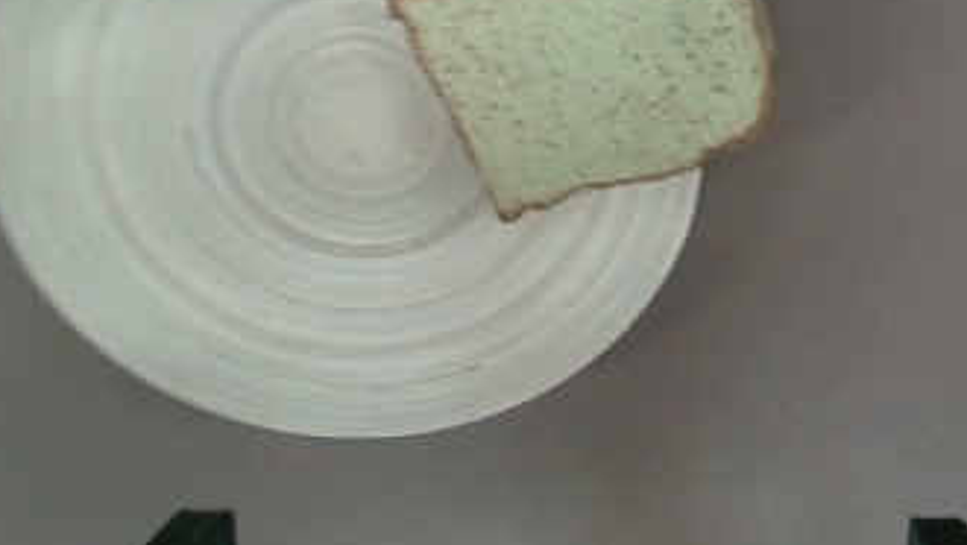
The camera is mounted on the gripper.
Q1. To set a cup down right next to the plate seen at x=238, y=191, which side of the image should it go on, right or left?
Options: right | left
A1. left

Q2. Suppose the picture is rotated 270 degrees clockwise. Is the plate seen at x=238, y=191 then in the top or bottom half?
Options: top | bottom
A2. bottom

